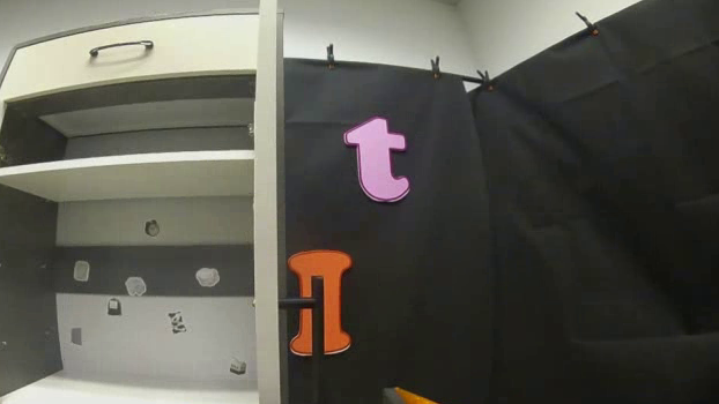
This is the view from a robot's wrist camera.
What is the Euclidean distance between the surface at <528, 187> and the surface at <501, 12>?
103.9 cm

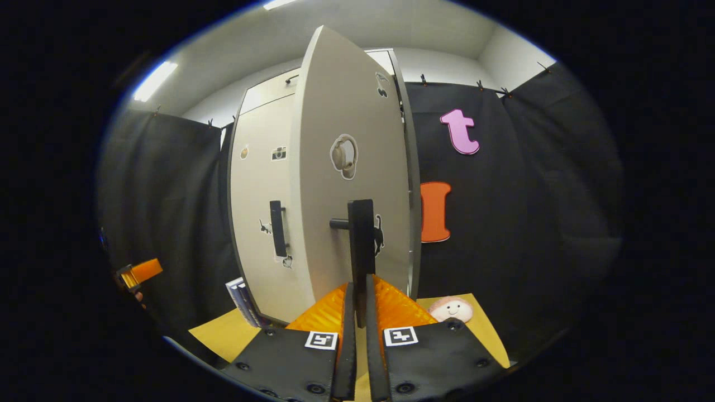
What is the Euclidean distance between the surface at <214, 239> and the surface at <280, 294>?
97.6 cm

